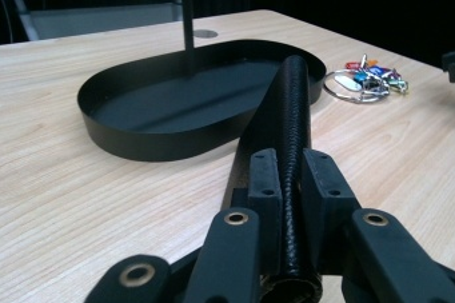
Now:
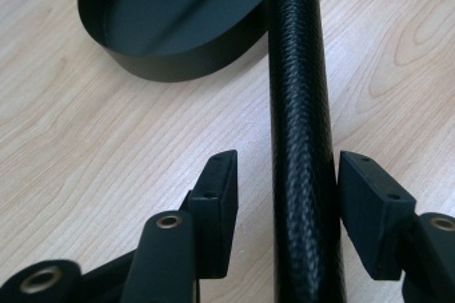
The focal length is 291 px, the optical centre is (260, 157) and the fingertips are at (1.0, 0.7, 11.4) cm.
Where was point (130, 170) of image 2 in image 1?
[56, 220]
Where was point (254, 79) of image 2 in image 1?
[207, 171]
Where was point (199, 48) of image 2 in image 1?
[174, 135]
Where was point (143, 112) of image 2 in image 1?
[95, 176]
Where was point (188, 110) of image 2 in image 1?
[139, 182]
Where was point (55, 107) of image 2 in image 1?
[7, 156]
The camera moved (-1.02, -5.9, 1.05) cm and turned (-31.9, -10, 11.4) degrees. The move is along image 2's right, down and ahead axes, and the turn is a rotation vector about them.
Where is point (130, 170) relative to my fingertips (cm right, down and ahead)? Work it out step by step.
Match in image 1: (56, 220)
Lens distortion: small
With the camera's turn undone = (56, 220) rotated by (31.9, 10, -11.4) degrees = (123, 88)
Shift in y = 88 - 170 = -82 px
Pixels from centre = 88 - 157 = -69 px
Depth = (focal length × move down - pixels from centre × move ahead) / shift = (291 × (-5.9) - (-69) × 1.05) / (-82) = (-1716.9 - (-72.45)) / (-82) = -1644.45 / (-82) = 20.1 cm
Right of the camera = (x - centre x) × depth / focal length = (130 - 260) × 20.1 / 291 = -9.0 cm
Down from the camera = (y - centre y) × depth / focal length = (170 - 157) × 20.1 / 291 = 0.9 cm
From the fingertips = (right, down, depth) - fingertips = (-9.0, 0.9, 20.1) - (1.0, 0.7, 11.4) = (-10.0, 0.2, 8.7) cm
Would the fingertips close on that exact spot? no
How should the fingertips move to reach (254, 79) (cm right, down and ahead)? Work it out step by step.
Match in image 1: (207, 171)
Lens distortion: small
With the camera's turn undone = (207, 171) rotated by (31.9, 10, -11.4) degrees = (242, 4)
Shift in y = 4 - 79 = -75 px
Pixels from centre = 4 - 157 = -153 px
Depth = (focal length × move down - pixels from centre × move ahead) / shift = (291 × (-5.9) - (-153) × 1.05) / (-75) = (-1716.9 - (-160.65)) / (-75) = -1556.25 / (-75) = 20.8 cm
Right of the camera = (x - centre x) × depth / focal length = (254 - 260) × 20.8 / 291 = -0.4 cm
Down from the camera = (y - centre y) × depth / focal length = (79 - 157) × 20.8 / 291 = -5.6 cm
From the fingertips = (right, down, depth) - fingertips = (-0.4, -5.6, 20.8) - (1.0, 0.7, 11.4) = (-1.4, -6.3, 9.4) cm
Would the fingertips close on that exact spot? no
